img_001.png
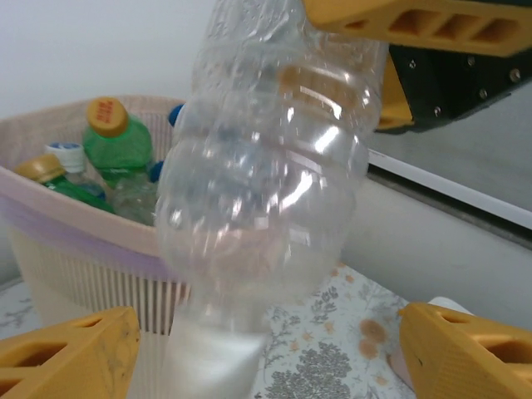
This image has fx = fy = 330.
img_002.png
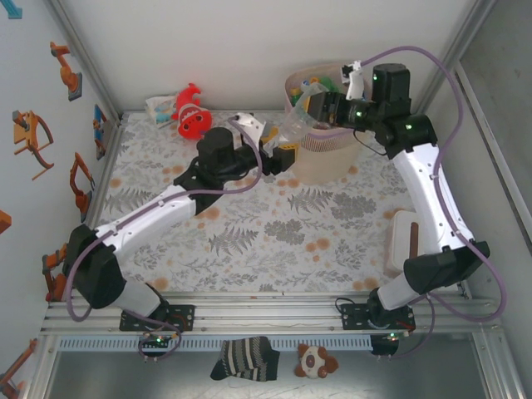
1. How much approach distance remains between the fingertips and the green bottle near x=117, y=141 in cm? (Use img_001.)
21.0
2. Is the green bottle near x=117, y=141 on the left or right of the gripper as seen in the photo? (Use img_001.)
left
